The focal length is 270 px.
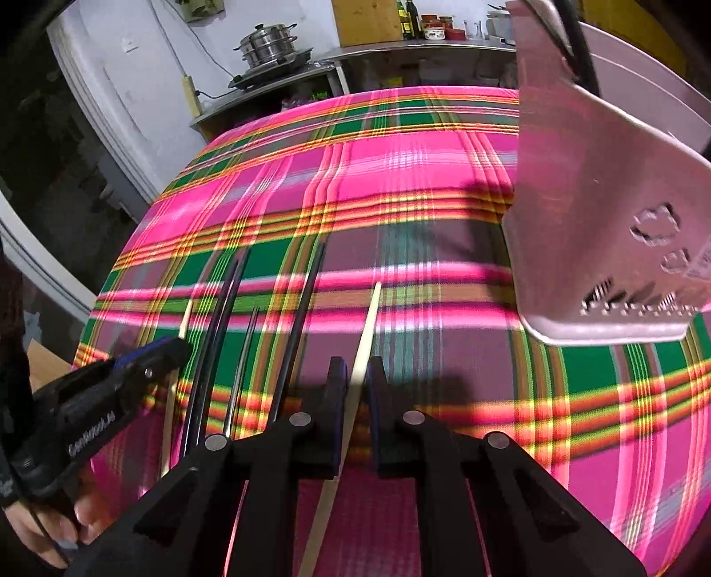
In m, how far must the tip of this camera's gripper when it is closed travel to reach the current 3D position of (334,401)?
0.042

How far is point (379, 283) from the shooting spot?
0.499 ft

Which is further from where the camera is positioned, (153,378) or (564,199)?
(153,378)

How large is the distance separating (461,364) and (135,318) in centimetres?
27.4

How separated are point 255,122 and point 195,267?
0.400m

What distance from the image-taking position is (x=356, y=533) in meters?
0.087

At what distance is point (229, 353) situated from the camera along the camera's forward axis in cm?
15.3

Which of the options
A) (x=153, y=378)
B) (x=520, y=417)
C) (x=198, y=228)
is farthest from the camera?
(x=198, y=228)

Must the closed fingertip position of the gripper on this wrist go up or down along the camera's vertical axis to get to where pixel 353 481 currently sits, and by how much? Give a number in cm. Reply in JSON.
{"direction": "down", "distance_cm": 4.5}

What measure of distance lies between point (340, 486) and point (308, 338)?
79mm

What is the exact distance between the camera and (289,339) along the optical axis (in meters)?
0.148

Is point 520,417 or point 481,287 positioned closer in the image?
point 520,417

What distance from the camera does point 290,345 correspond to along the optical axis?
146 mm

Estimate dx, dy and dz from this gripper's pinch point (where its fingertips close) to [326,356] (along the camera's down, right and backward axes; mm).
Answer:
(-7, -15, -8)

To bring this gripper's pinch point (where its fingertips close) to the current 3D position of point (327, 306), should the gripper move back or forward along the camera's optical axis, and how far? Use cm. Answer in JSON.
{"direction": "forward", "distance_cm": 2.4}

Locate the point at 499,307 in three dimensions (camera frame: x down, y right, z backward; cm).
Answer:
(0.5, 7.4, -12.5)

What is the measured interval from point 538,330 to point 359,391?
9.2 cm

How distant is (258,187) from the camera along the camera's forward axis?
25.2cm

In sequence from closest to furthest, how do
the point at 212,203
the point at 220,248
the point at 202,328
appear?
the point at 202,328 → the point at 220,248 → the point at 212,203

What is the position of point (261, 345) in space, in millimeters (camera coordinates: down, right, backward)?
(27, -54, -151)

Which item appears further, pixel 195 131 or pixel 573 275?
pixel 195 131

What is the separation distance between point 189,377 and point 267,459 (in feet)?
0.411

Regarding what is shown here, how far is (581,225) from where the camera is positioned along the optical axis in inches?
2.52

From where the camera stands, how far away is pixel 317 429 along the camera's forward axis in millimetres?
76

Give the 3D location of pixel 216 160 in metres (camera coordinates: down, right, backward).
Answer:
(-0.223, -0.222, -0.359)

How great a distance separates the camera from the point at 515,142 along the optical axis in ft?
0.660

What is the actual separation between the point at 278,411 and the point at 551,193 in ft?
0.523
